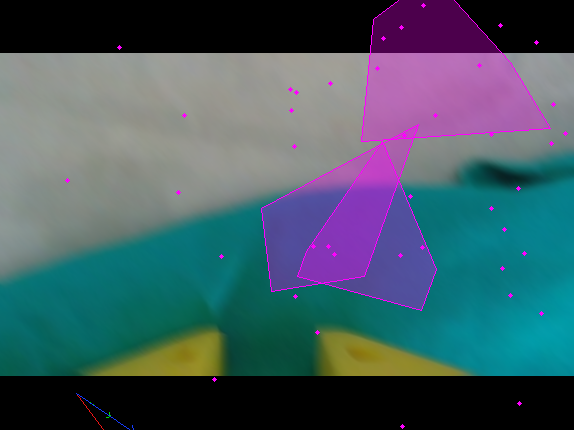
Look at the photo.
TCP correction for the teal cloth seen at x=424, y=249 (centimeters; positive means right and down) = 4, -1
